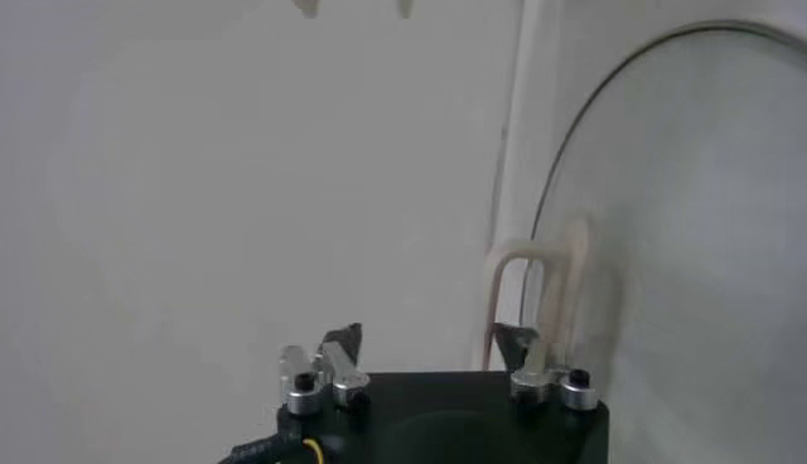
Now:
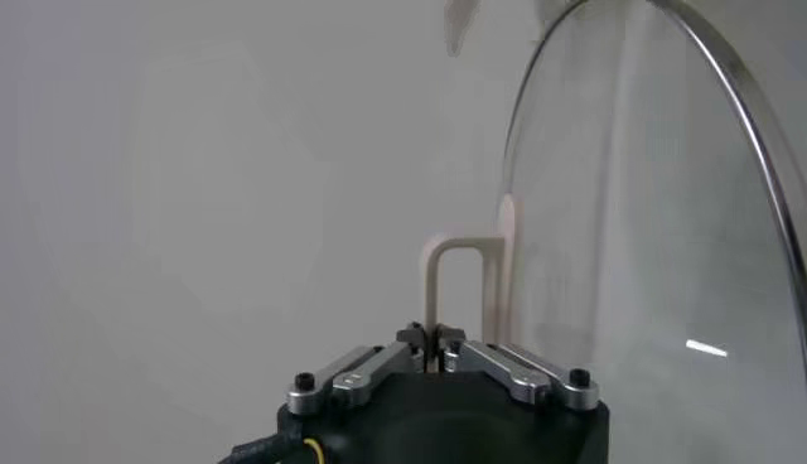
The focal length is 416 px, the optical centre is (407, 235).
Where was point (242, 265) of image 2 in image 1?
[132, 229]
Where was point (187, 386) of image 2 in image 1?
[69, 356]
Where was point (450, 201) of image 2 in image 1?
[352, 172]
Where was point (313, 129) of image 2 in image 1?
[211, 89]
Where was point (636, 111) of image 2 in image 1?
[525, 93]
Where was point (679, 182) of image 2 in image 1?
[545, 162]
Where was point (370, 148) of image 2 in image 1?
[271, 113]
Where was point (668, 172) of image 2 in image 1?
[540, 152]
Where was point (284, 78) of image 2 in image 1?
[179, 31]
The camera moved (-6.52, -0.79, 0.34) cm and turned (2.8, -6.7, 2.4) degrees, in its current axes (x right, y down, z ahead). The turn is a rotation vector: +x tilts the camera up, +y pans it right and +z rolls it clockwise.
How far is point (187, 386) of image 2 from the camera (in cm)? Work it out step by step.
Match in image 1: (69, 356)
Lens distortion: small
With the camera's turn undone = (69, 356) rotated by (-2.8, 6.7, -2.4) degrees = (144, 380)
Disparity in x = 144 - 187 = -43 px
Pixels from centre = 144 - 407 = -263 px
Depth = (focal length · move right - pixels from centre · move ahead) / disparity = (416 · (-6.52) - (-263) · 0.34) / (-43) = (-2712.32 - (-89.42)) / (-43) = -2622.9 / (-43) = 61.0 cm
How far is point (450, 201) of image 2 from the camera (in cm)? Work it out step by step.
Match in image 1: (352, 172)
Lens distortion: small
With the camera's turn undone = (352, 172) rotated by (-2.8, 6.7, -2.4) degrees = (399, 194)
Disparity in x = 399 - 450 = -51 px
Pixels from centre = 399 - 407 = -8 px
Depth = (focal length · move right - pixels from centre · move ahead) / disparity = (416 · (-6.52) - (-8) · 0.34) / (-51) = (-2712.32 - (-2.72)) / (-51) = -2709.6 / (-51) = 53.1 cm
